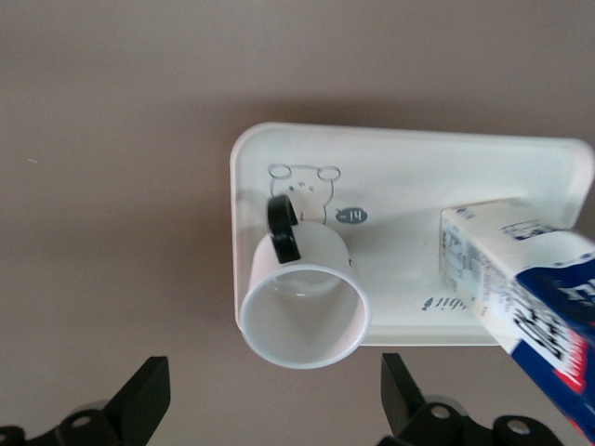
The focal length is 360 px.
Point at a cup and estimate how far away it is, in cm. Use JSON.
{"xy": [304, 294], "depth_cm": 35.5}
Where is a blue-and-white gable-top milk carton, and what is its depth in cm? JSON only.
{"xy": [535, 288], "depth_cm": 21.7}
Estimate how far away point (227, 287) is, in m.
0.350
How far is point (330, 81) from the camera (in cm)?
27.5
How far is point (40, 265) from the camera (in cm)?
33.0
